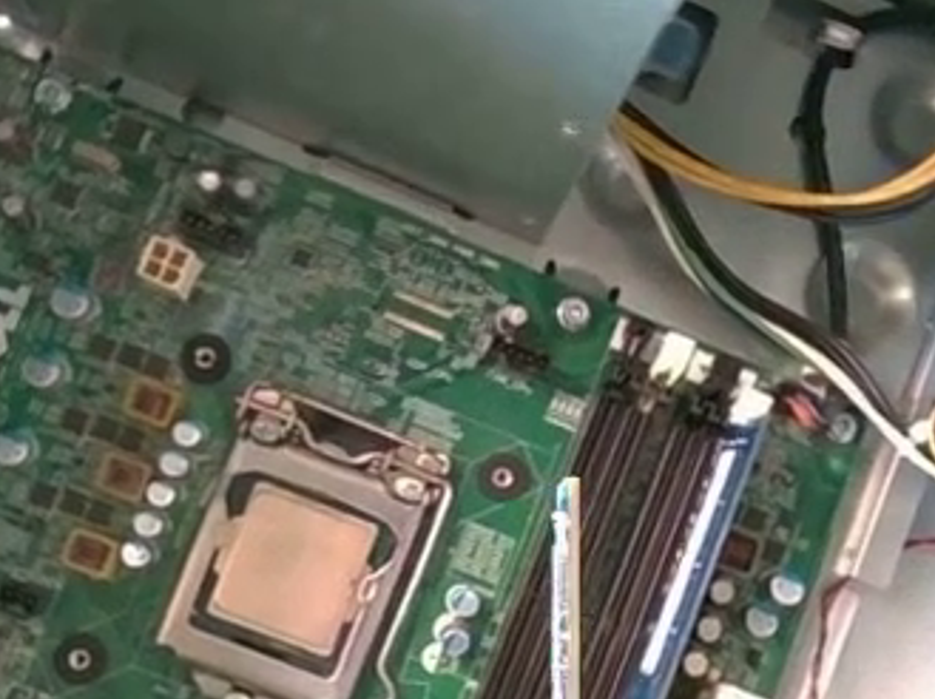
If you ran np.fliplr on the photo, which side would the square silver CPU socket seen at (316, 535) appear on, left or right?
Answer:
right
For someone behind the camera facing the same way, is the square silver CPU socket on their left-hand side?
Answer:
yes
